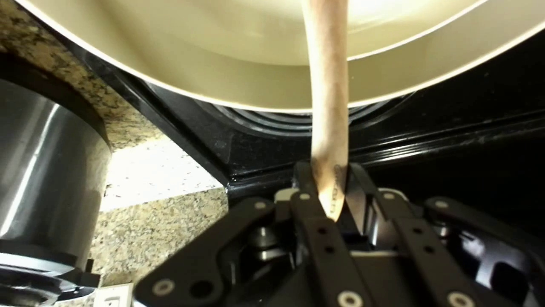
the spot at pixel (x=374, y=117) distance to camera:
32.1 centimetres
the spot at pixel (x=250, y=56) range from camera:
20.5 centimetres
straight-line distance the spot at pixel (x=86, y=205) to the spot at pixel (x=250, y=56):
23.6 centimetres
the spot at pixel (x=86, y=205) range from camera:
31.5 centimetres
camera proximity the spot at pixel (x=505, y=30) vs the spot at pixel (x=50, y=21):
the spot at pixel (x=50, y=21)
